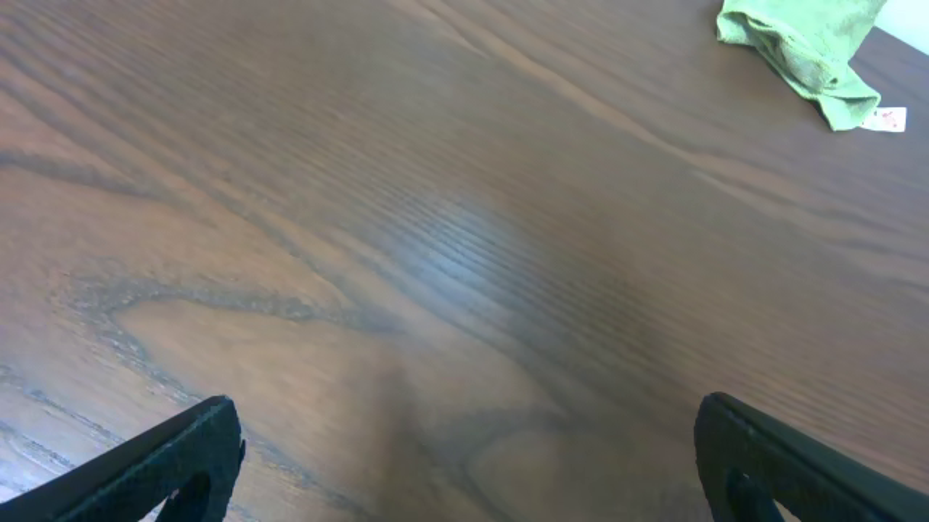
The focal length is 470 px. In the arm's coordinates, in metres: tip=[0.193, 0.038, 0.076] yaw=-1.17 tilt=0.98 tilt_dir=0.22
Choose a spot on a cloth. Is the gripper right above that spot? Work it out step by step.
Cloth: at (807, 34)
Spot straight below the gripper: (396, 474)
Gap right in the picture ~ 0.278 m
Gap up in the picture ~ 0.303 m
Picture right, in the arm's axes = (cos(yaw), sin(yaw)) = (cos(-1.17), sin(-1.17)) = (0.390, -0.921)
Picture up, in the arm's axes = (-sin(yaw), cos(yaw)) = (0.921, 0.390)
Move = gap right * picture right + gap up * picture up = 0.278 * (0.390, -0.921) + 0.303 * (0.921, 0.390) = (0.387, -0.138) m
New position = tip + move = (0.193, 0.038) + (0.387, -0.138) = (0.580, -0.100) m
Distance to move = sqrt(0.387**2 + (-0.138)**2) = 0.411 m
Lined up (within 0.02 m)? 0.411 >= 0.02, so no
